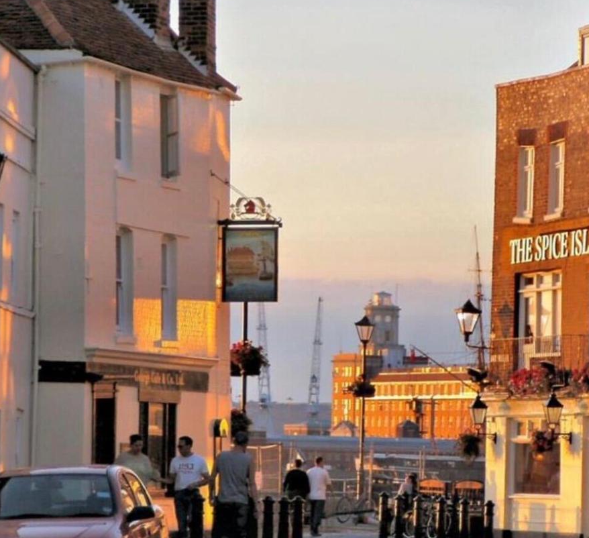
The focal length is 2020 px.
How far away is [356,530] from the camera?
54532 mm

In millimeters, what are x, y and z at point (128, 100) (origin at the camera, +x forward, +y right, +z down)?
(41114, -3380, -3421)

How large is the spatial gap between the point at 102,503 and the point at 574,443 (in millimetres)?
31033

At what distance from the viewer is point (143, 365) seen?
1623 inches

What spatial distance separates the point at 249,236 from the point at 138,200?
299 centimetres

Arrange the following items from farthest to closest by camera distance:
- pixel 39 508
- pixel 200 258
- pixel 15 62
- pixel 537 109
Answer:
pixel 537 109 > pixel 200 258 > pixel 15 62 > pixel 39 508

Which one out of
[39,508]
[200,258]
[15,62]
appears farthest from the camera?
[200,258]

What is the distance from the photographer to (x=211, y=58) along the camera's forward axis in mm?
45466

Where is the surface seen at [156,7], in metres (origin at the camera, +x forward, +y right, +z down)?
(44.46, -3.03, -5.77)

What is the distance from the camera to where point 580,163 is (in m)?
50.6

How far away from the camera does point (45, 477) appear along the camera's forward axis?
20.6 meters

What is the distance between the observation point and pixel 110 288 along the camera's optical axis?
4014 centimetres

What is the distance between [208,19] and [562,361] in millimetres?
12827

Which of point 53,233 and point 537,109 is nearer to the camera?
point 53,233

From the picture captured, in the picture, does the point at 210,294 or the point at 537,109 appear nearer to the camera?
the point at 210,294

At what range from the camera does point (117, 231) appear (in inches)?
1604

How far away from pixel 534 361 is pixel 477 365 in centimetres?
669

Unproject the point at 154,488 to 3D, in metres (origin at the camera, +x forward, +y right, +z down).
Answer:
(40.70, -2.82, 4.42)

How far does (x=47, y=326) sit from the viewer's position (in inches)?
1530

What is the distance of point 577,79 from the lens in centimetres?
5119

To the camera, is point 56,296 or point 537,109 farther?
point 537,109

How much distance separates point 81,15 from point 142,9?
3159mm

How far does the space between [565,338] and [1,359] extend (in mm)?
19232
